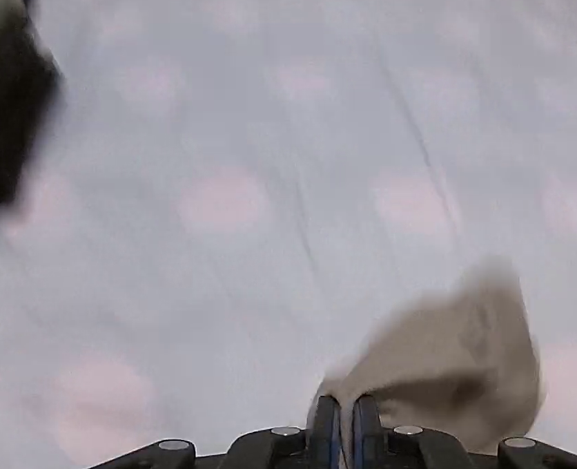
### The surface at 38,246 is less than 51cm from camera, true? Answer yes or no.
yes

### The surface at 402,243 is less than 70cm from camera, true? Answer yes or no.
yes

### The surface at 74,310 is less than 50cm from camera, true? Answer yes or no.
yes

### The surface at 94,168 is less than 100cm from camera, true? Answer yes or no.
yes

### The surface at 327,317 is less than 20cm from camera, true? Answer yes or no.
no

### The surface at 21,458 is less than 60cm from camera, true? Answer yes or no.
yes

